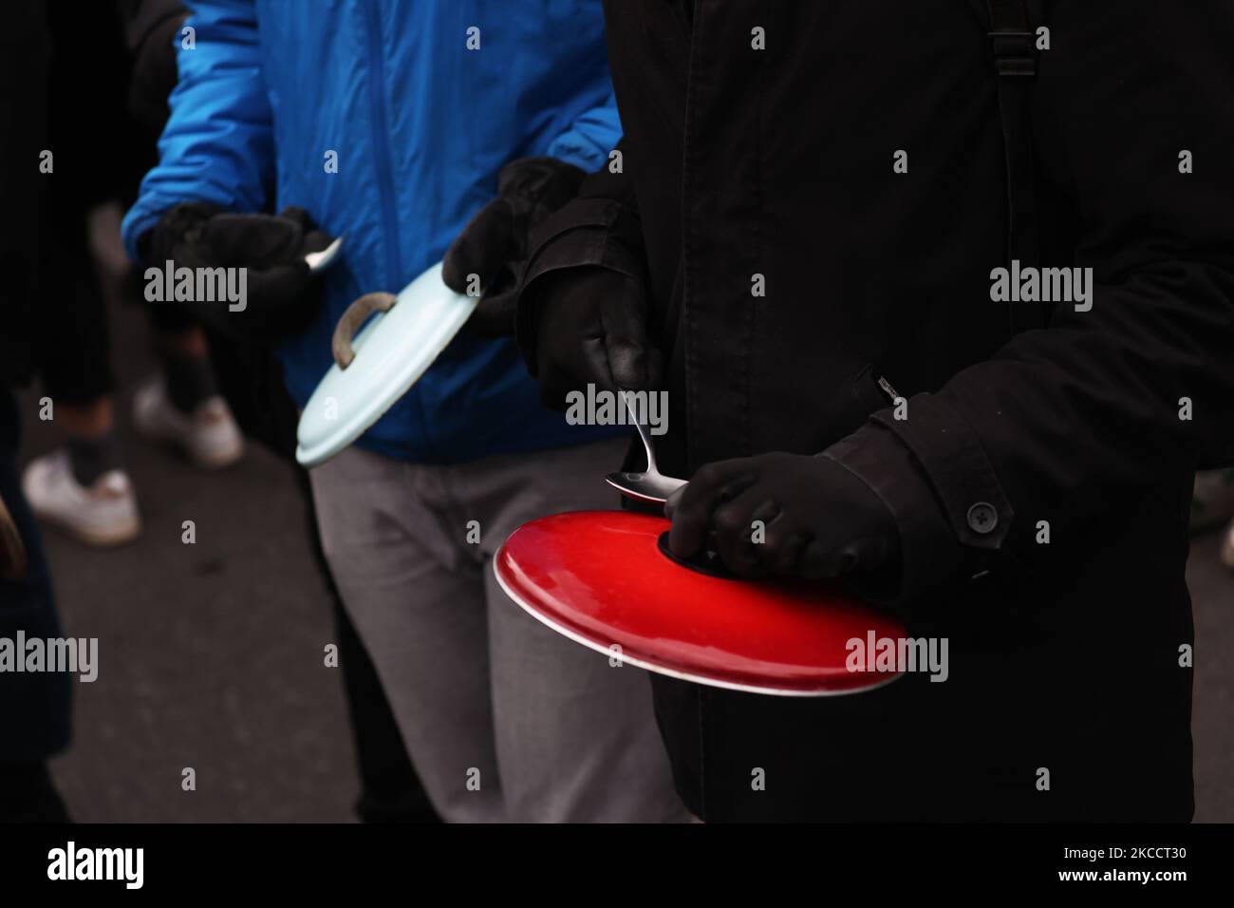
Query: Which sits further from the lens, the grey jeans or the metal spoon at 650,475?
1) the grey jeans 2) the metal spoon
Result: 1
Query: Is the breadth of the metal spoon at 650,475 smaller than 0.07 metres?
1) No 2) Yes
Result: 2
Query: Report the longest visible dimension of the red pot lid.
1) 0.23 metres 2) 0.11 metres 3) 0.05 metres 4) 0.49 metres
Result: 1
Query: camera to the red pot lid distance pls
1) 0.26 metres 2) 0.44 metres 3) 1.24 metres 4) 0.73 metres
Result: 3
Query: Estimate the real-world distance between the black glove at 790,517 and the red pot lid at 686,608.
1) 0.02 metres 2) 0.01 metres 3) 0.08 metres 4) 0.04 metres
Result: 3
